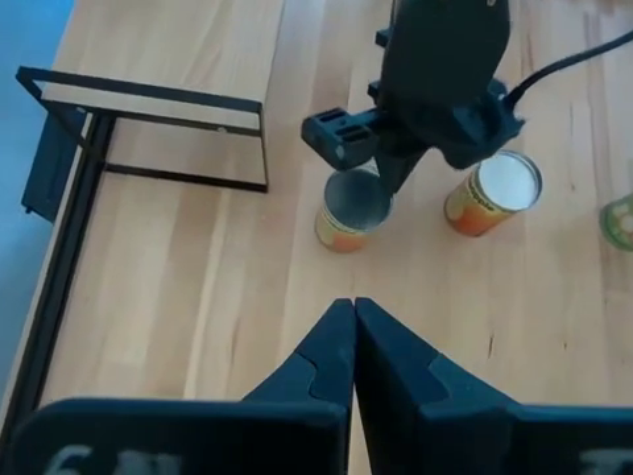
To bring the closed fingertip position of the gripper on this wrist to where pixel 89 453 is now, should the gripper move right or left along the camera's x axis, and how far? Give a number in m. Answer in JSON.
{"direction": "left", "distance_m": 0.028}

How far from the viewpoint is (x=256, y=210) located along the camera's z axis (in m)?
0.513

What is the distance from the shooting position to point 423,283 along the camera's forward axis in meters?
0.502

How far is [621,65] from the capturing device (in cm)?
61.3

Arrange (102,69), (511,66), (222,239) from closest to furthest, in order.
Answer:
(102,69) → (222,239) → (511,66)

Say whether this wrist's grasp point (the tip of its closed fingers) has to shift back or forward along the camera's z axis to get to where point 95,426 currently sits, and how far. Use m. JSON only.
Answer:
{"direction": "back", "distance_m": 0.075}

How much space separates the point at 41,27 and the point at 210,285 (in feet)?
5.194

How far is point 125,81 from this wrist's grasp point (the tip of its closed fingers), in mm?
366

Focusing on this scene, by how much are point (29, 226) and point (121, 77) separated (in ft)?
3.896

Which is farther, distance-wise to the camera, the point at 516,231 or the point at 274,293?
the point at 516,231

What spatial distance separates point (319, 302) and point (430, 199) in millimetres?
189

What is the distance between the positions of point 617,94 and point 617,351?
35.5cm

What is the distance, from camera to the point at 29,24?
4.984 feet

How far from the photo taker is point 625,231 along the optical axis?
0.505 meters

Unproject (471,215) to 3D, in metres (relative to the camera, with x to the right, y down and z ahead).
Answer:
(0.173, -0.024, 0.479)

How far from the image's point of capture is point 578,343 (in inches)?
19.48

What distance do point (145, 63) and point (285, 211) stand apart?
0.216 metres

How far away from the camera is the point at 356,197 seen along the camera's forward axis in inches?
16.06

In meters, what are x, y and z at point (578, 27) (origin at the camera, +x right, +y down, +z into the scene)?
(0.382, -0.307, 0.626)

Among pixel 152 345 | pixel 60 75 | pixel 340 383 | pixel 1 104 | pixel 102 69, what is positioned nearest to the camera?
pixel 340 383

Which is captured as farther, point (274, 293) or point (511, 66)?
point (511, 66)

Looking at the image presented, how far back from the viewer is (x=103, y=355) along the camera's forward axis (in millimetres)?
454

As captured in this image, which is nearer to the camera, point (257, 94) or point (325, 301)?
point (257, 94)

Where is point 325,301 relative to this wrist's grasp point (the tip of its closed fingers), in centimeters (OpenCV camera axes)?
(0.1, 5.3, 37.9)

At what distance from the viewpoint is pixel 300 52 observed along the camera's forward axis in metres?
0.580

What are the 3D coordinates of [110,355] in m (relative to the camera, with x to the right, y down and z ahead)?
(-0.223, 0.128, 0.455)

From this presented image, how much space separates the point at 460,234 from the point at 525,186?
0.103 m
